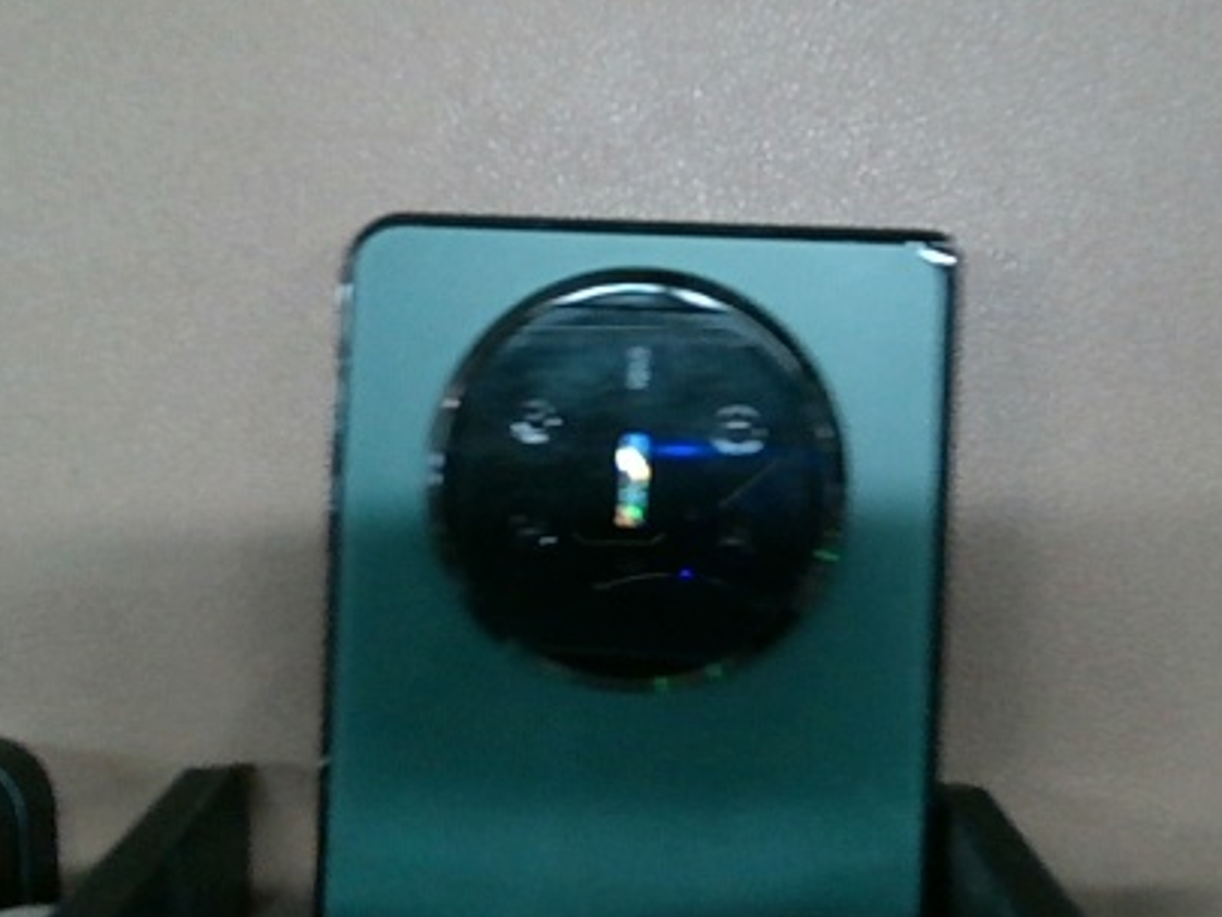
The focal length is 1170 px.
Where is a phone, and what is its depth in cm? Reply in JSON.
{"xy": [638, 450], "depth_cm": 12.2}
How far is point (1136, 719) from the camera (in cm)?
14.1
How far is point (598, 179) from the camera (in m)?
0.14
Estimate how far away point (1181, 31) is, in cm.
14.3
